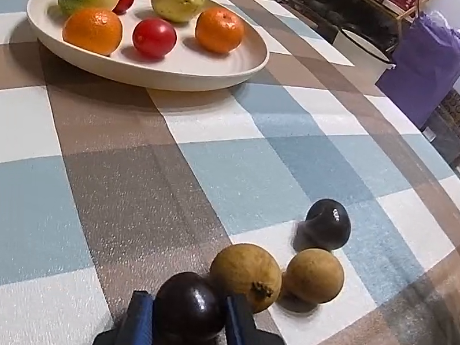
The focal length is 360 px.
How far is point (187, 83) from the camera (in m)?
0.202
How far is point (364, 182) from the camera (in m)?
0.233
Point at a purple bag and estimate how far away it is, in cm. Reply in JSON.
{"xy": [431, 55], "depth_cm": 98.1}
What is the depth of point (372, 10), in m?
1.297
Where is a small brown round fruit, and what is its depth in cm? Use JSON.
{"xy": [245, 269], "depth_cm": 12.6}
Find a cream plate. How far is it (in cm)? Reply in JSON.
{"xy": [187, 63], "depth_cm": 25.3}
